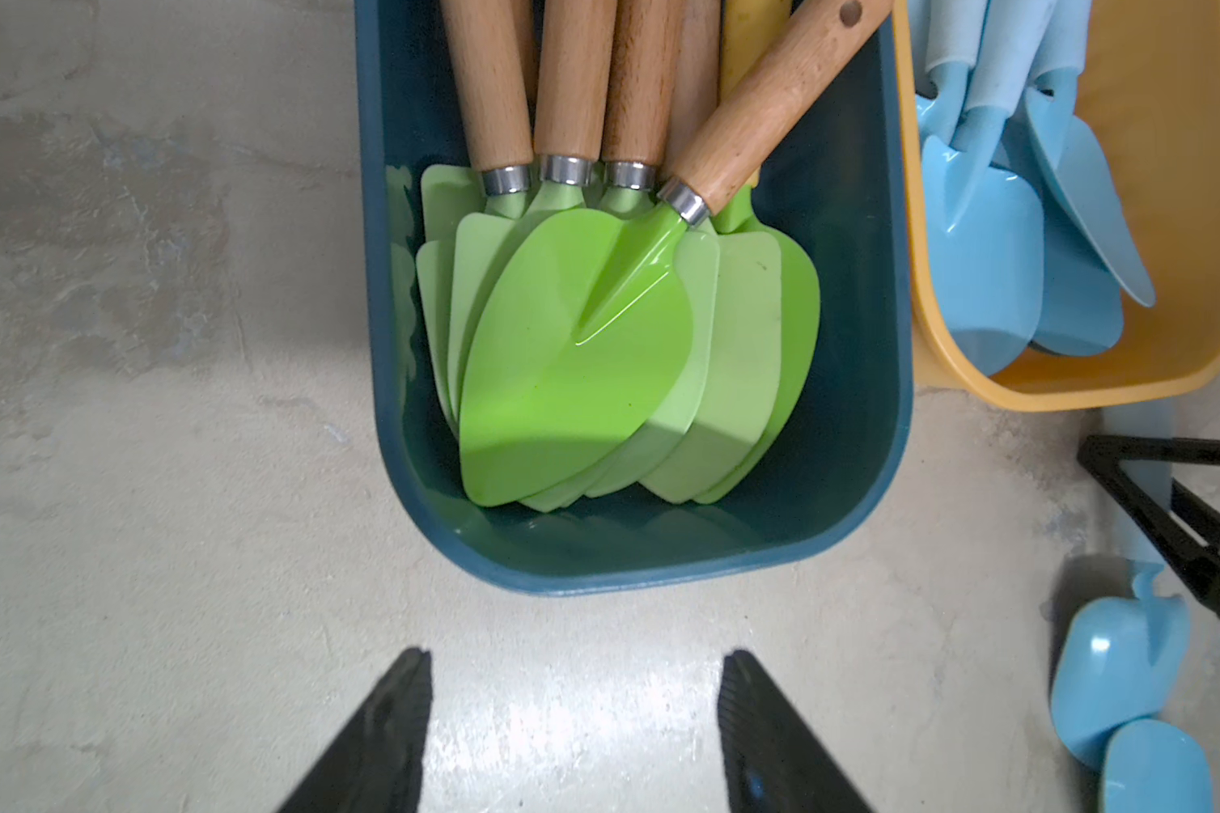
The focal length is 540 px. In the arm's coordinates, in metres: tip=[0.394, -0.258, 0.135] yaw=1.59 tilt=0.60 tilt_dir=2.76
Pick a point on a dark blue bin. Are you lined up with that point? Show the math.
Dark blue bin: at (831, 192)
Where the gripper would land if it went straight down: (537, 588)
Offset right in the image ~ 0.110 m
Offset up in the image ~ 0.118 m
Image right, in the arm's axes = (cos(yaw), sin(yaw)) = (cos(1.59), sin(1.59)) = (-0.019, 1.000)
Image up, in the arm's axes = (-sin(yaw), cos(yaw)) = (-1.000, -0.019)
Move = offset right * image right + offset up * image up = 0.110 * (-0.019, 1.000) + 0.118 * (-1.000, -0.019) = (-0.120, 0.108) m
Target = tip + move = (0.394, -0.258) + (-0.120, 0.108) = (0.274, -0.150) m
Distance to move = sqrt((-0.120)**2 + 0.108**2) = 0.161 m
Lined up (within 0.02 m)? 0.161 >= 0.02, so no
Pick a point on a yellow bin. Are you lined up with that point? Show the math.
Yellow bin: at (1160, 107)
Where the gripper would land if it went straight down: (537, 588)
Offset right in the image ~ 0.269 m
Offset up in the image ~ 0.164 m
Image right, in the arm's axes = (cos(yaw), sin(yaw)) = (cos(1.59), sin(1.59)) = (-0.019, 1.000)
Image up, in the arm's axes = (-sin(yaw), cos(yaw)) = (-1.000, -0.019)
Move = offset right * image right + offset up * image up = 0.269 * (-0.019, 1.000) + 0.164 * (-1.000, -0.019) = (-0.169, 0.266) m
Target = tip + move = (0.394, -0.258) + (-0.169, 0.266) = (0.225, 0.008) m
Distance to move = sqrt((-0.169)**2 + 0.266**2) = 0.315 m
Lined up (within 0.02 m)? 0.315 >= 0.02, so no
